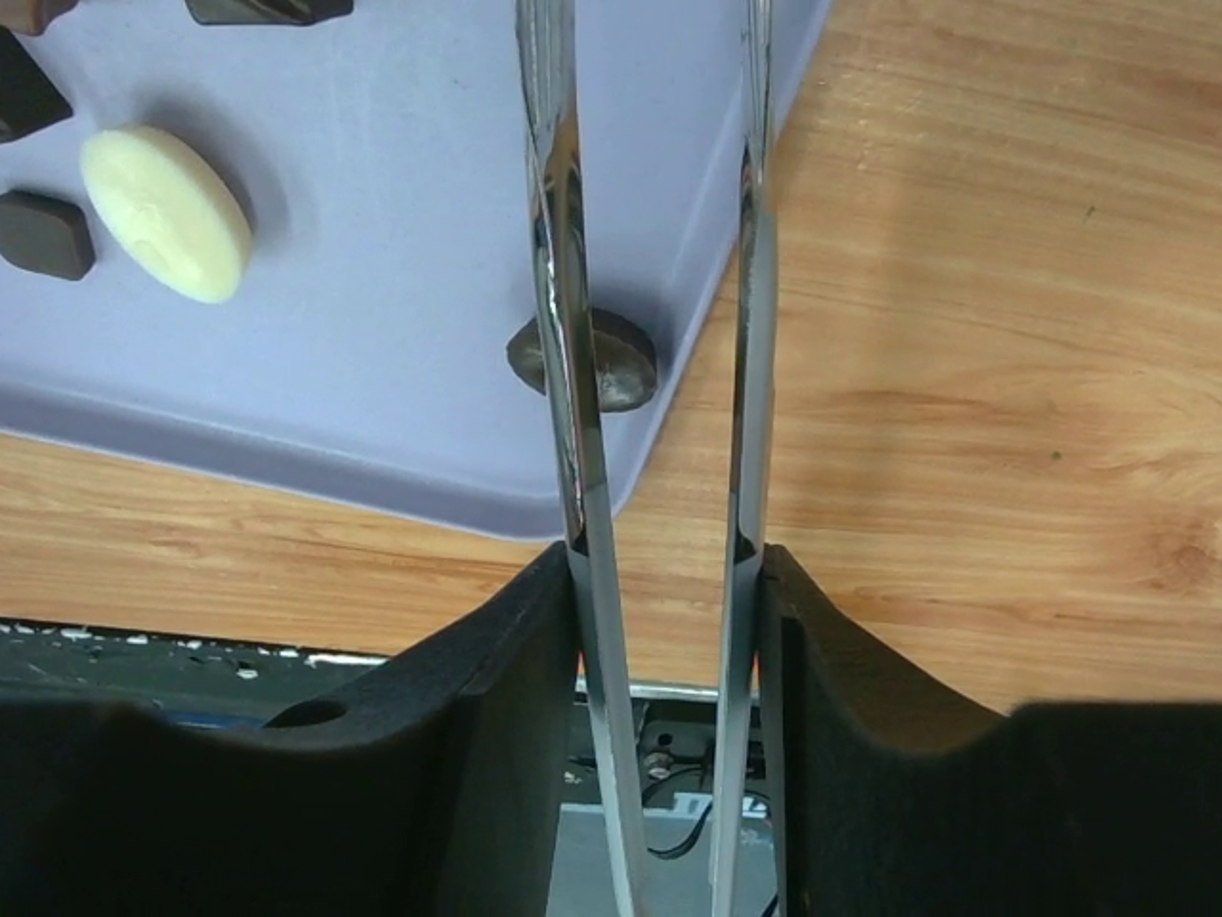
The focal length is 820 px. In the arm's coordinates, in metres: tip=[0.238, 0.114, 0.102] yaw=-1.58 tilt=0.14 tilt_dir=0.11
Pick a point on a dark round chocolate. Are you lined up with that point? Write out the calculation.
Dark round chocolate: pixel (629, 363)
Where the gripper would land: (683, 339)
Error right in the picture ≈ -0.013 m
Error up in the picture ≈ -0.003 m
Picture right, in the arm's axes = (cos(yaw), sin(yaw)) = (cos(-1.58), sin(-1.58)) = (-0.009, -1.000)
Picture up, in the arm's axes = (-sin(yaw), cos(yaw)) = (1.000, -0.009)
Move = error right × picture right + error up × picture up = -0.013 × (-0.009, -1.000) + (-0.003) × (1.000, -0.009) = (-0.003, 0.013) m
New position = tip + move = (0.238, 0.114) + (-0.003, 0.013) = (0.235, 0.127) m
Length of the move = √((-0.003)² + 0.013²) = 0.013 m
Lined up (within 0.02 m)? 0.013 < 0.02, so yes
